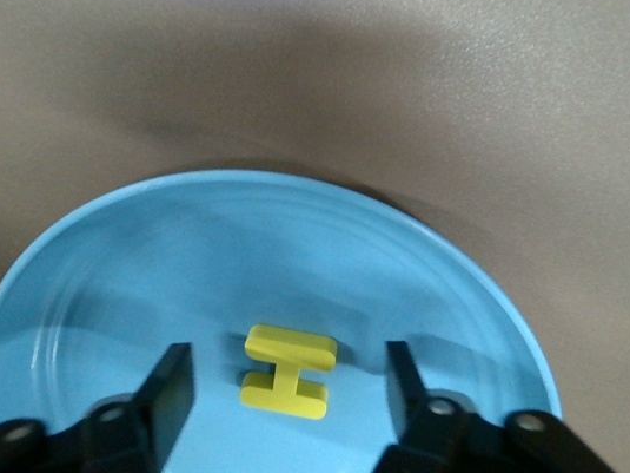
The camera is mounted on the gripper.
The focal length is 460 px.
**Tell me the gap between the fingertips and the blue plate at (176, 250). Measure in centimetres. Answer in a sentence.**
The blue plate at (176, 250) is 5.6 centimeters away.

